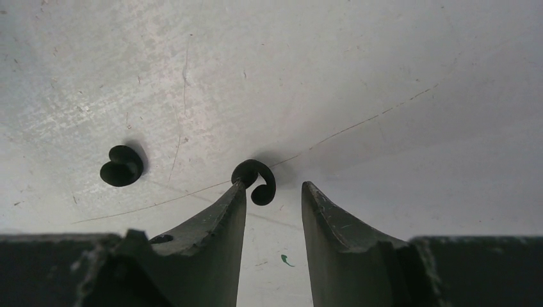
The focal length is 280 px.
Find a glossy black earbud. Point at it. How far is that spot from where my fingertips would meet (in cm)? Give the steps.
Where the fingertips would meet: at (272, 187), depth ~ 14.9 cm
Glossy black earbud: at (121, 171), depth ~ 17.0 cm
Ahead = object depth - fingertip depth = 17.0 - 14.9 = 2.1 cm
Right of the fingertips ~ -9.4 cm
Down from the fingertips ~ -0.7 cm
Distance = sqrt(ahead**2 + right**2 + down**2) = sqrt(2.1**2 + (-9.4)**2 + (-0.7)**2) = 9.7 cm
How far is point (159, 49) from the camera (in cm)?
14.2
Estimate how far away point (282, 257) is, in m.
0.19
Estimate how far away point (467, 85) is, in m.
0.12
